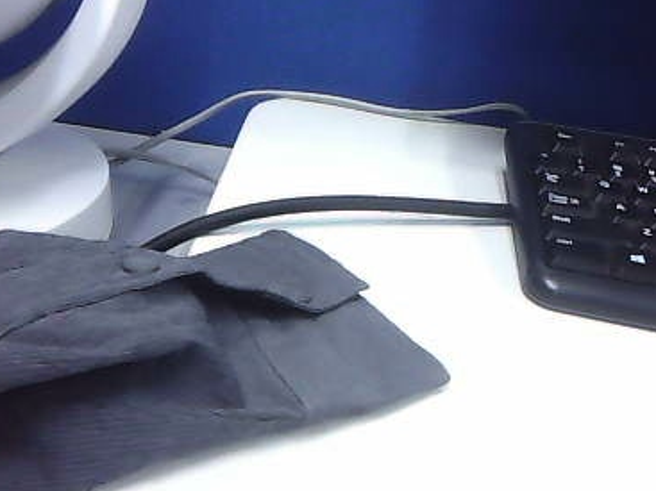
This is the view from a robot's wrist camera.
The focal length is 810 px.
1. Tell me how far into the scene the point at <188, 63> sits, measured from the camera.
Maybe 0.565 metres.
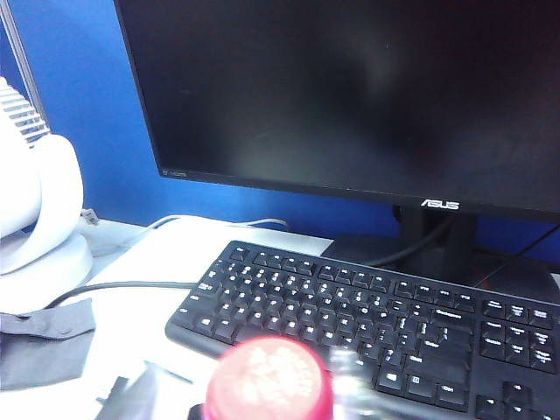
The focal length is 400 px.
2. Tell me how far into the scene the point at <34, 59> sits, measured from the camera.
Maybe 0.645 metres.
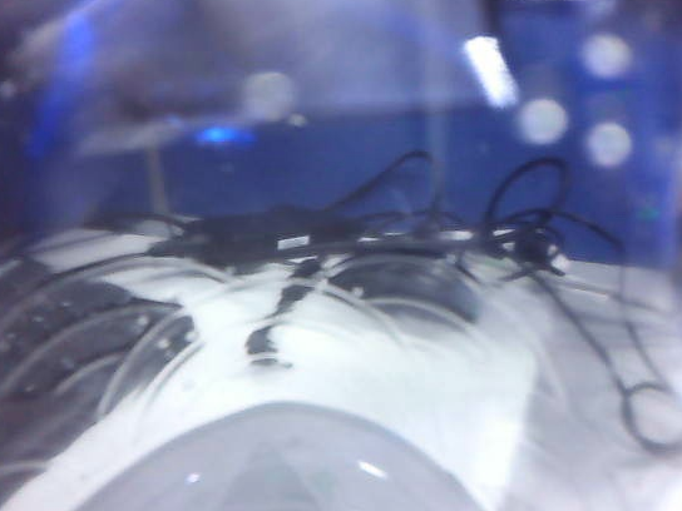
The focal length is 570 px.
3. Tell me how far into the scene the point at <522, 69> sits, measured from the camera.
Maybe 0.531 metres.
